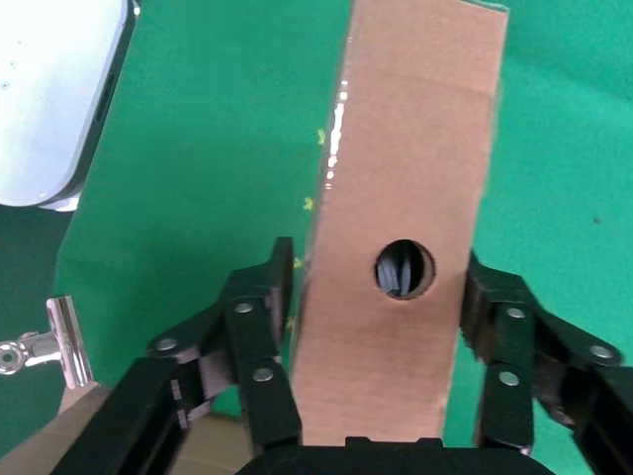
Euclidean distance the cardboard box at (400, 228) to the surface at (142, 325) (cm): 31.7
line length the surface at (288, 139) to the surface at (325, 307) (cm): 27.8
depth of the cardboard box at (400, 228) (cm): 13.4
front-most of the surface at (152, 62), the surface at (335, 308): surface at (335, 308)
